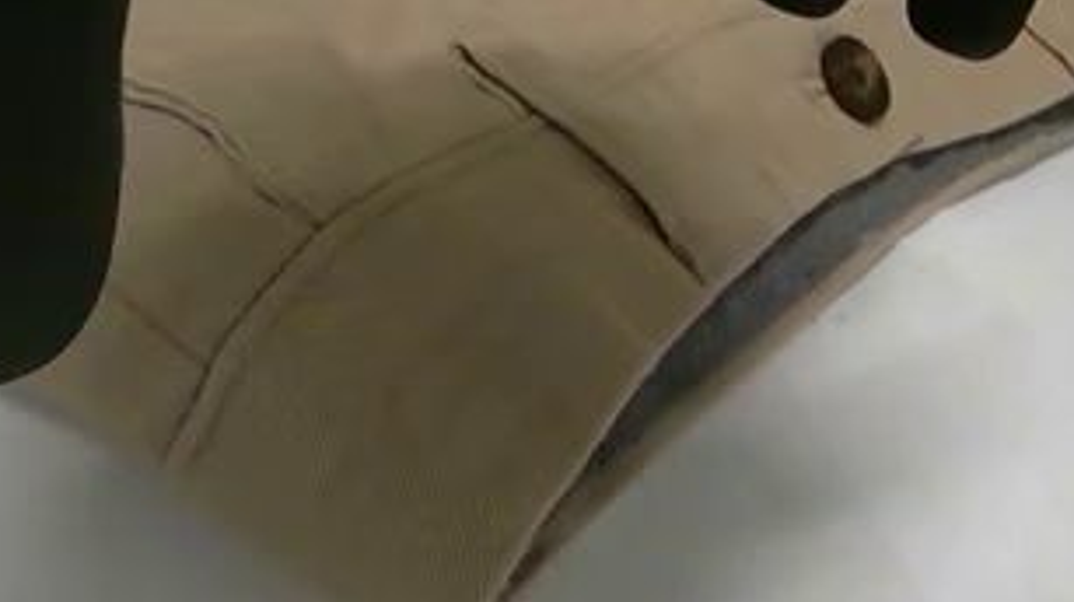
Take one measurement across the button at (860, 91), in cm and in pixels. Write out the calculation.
Physical size ≈ 2.0 cm
Edges: (834, 38), (876, 123)
Size in pixels = √((876 − 834)² + (123 − 38)²) = 95 px
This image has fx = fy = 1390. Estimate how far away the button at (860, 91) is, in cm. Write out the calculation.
Depth = focal length × physical size ÷ size in pixels = 1390 × 2.0 ÷ 95 = 29.3 cm
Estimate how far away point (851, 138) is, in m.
0.27
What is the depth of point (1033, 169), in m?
0.33
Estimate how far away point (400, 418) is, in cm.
18.0
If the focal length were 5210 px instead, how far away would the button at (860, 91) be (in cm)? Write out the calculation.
Depth = focal length × physical size ÷ size in pixels = 5210 × 2.0 ÷ 95 = 109.7 cm
